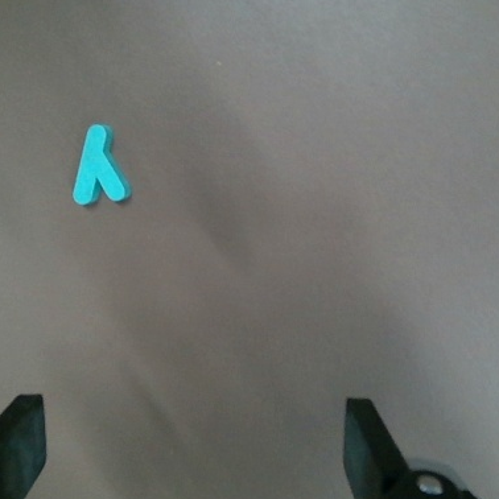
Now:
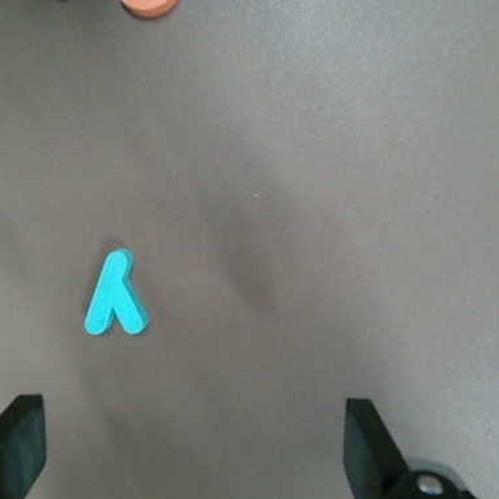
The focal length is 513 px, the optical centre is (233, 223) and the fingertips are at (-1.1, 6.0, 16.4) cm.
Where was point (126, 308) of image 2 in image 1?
[109, 178]
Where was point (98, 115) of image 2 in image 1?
[71, 2]
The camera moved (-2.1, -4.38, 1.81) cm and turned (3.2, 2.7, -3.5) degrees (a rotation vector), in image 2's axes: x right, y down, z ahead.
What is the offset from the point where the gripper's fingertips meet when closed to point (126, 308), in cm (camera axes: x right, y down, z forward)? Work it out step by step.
Same point in image 1: (109, 178)
Lens distortion: small
With the camera's turn undone = (109, 178) rotated by (-3.2, -2.7, 3.5) degrees = (86, 198)
Parallax in y = 198 - 308 = -110 px
Pixels from centre = 198 - 223 = -25 px
Depth = (focal length × move down - pixels from centre × move ahead) / parallax = (513 × (-4.38) - (-25) × 1.81) / (-110) = (-2246.94 - (-45.25)) / (-110) = -2201.69 / (-110) = 20.0 cm
Right of the camera = (x - centre x) × depth / focal length = (126 - 233) × 20.0 / 513 = -4.2 cm
Down from the camera = (y - centre y) × depth / focal length = (308 - 223) × 20.0 / 513 = 3.3 cm
From the fingertips = (right, down, depth) - fingertips = (-4.2, 3.3, 20.0) - (-1.1, 6.0, 16.4) = (-3.1, -2.7, 3.6) cm
Between the fingers? no
